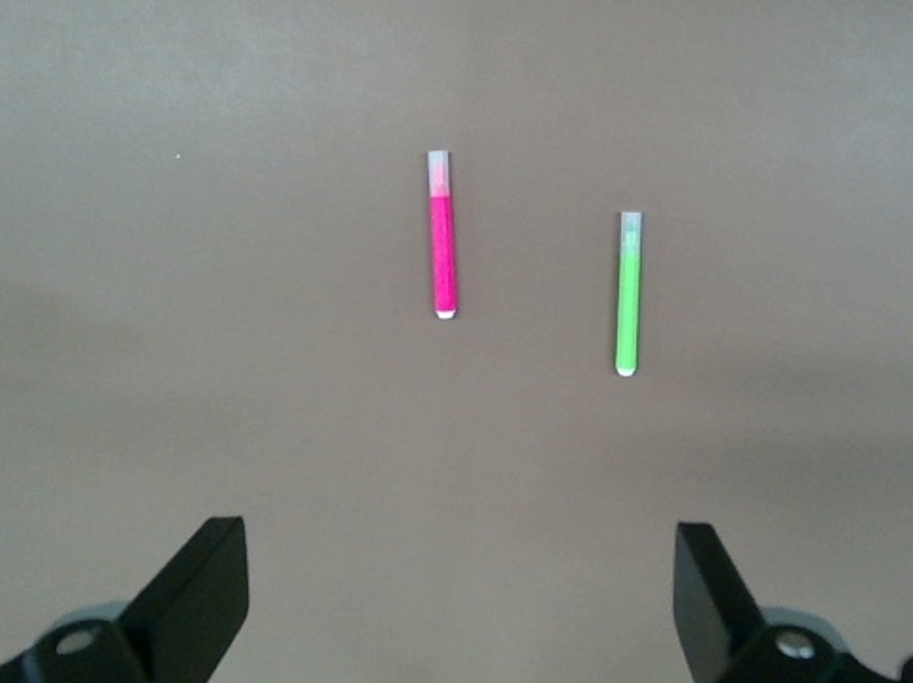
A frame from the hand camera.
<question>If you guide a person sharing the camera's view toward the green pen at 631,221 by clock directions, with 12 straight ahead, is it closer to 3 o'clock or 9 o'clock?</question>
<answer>3 o'clock</answer>
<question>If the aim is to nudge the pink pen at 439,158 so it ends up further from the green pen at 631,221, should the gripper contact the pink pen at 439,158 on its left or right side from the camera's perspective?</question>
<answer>right</answer>
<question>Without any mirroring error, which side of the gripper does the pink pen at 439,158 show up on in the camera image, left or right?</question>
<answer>left</answer>
